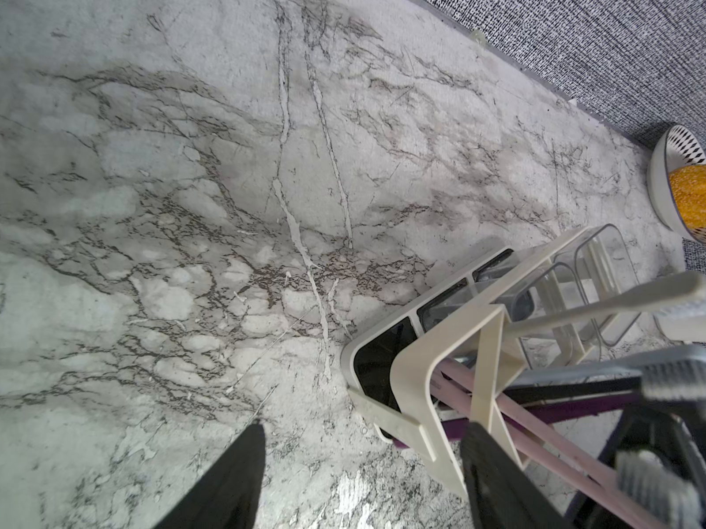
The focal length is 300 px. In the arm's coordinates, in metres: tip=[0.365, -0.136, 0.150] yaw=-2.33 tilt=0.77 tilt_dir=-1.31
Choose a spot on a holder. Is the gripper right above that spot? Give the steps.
Holder: at (448, 329)
Spot straight below the gripper: (274, 374)
Gap right in the picture ≈ 0.078 m
Gap up in the picture ≈ 0.030 m
Picture right, in the arm's axes = (cos(yaw), sin(yaw)) = (cos(-2.33), sin(-2.33)) = (-0.688, -0.725)
Picture up, in the arm's axes = (-sin(yaw), cos(yaw)) = (0.725, -0.688)
Move = gap right × picture right + gap up × picture up = 0.078 × (-0.688, -0.725) + 0.030 × (0.725, -0.688) = (-0.032, -0.077) m
Goal = tip + move = (0.365, -0.136) + (-0.032, -0.077) = (0.333, -0.213) m
Distance to move = √((-0.032)² + (-0.077)²) = 0.083 m
Lined up (within 0.02 m)? 0.083 ≥ 0.02, so no
